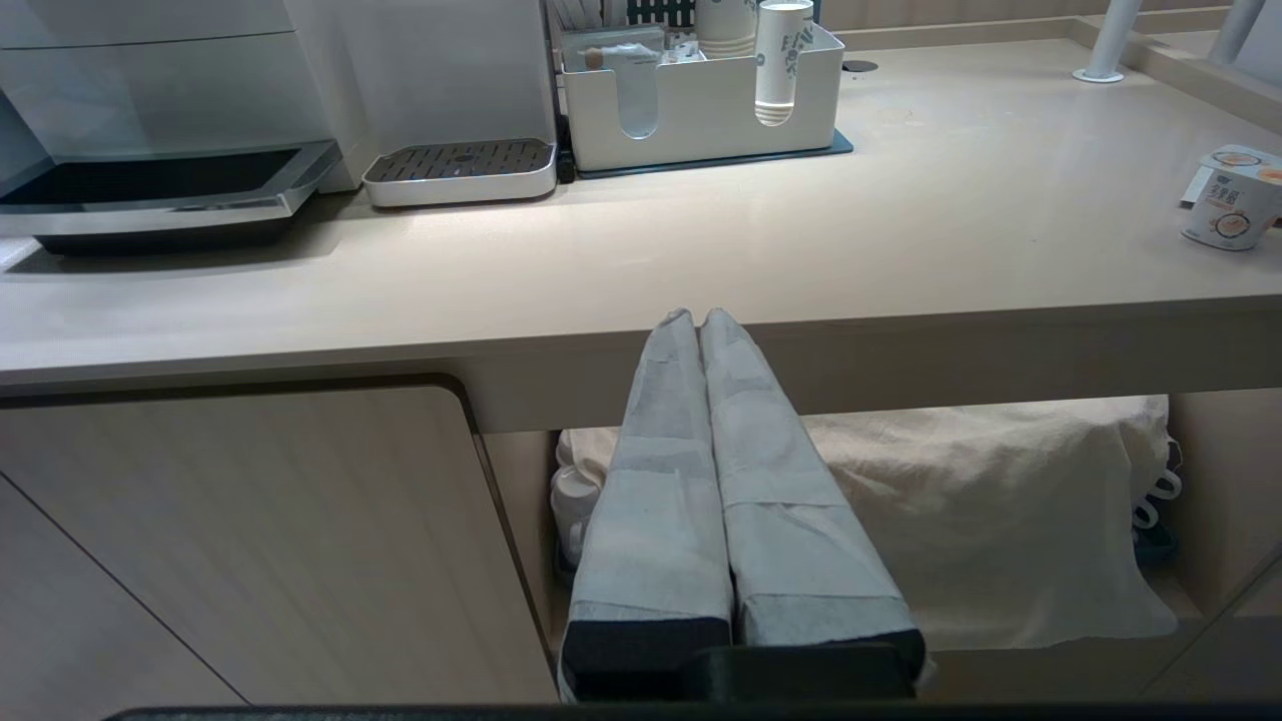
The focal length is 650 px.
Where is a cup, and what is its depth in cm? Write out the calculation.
Pixel: (1235, 200)
Edge pixels: (1227, 251), (1244, 146)
Size in pixels = √((1244 − 1227)² + (251 − 146)²) = 106 px
Actual size ≈ 8.1 cm
Distance from the camera = focal length × actual size ÷ size in pixels = 650 × 8.1 ÷ 106 = 49.7 cm
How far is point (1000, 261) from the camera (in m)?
0.522
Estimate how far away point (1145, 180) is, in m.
0.612
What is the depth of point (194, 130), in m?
0.638
